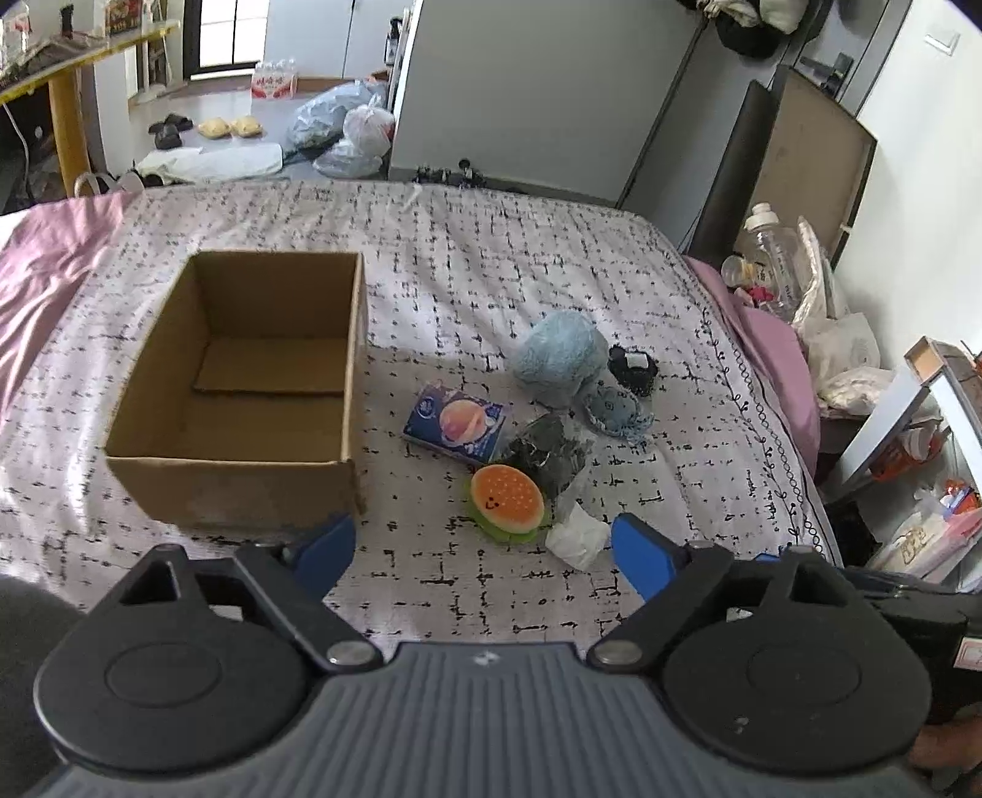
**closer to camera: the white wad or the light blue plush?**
the white wad

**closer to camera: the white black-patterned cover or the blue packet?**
the blue packet

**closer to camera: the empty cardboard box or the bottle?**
the empty cardboard box

